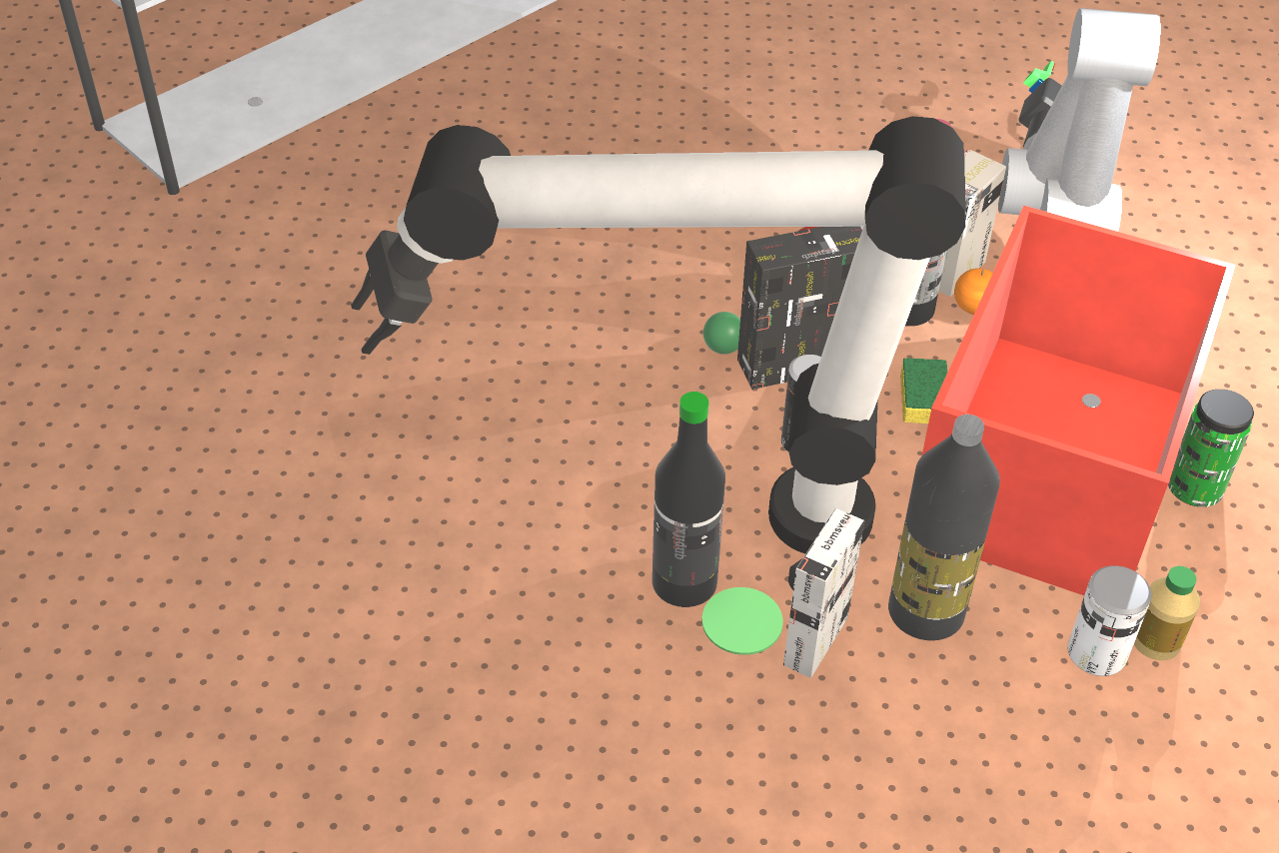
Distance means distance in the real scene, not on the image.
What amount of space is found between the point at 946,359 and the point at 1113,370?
8.45 inches

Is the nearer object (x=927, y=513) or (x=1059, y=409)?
(x=927, y=513)

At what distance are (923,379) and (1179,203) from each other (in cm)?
57.7

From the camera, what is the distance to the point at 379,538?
6.501ft

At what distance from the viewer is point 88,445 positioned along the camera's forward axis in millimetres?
2075

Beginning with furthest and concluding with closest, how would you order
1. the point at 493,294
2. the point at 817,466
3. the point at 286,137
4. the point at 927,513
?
1. the point at 286,137
2. the point at 493,294
3. the point at 817,466
4. the point at 927,513

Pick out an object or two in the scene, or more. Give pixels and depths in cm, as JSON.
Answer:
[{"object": "jar", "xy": [1211, 447], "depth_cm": 195.1}, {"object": "bottle", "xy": [944, 533], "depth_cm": 175.5}]

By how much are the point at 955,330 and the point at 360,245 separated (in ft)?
2.713

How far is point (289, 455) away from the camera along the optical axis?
6.787ft

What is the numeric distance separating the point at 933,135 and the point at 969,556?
0.460 m

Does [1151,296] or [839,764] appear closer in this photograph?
[839,764]

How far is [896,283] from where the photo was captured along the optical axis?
1.678m

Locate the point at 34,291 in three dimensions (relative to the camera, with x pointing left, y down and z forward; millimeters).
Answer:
(817, -183, 2265)

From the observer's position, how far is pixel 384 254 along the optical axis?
1.801m

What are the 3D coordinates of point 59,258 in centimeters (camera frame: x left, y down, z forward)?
(79.9, -23.2, 231.0)

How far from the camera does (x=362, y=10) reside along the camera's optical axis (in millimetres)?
2714

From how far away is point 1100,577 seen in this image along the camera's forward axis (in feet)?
5.913

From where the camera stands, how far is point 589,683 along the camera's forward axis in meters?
1.847
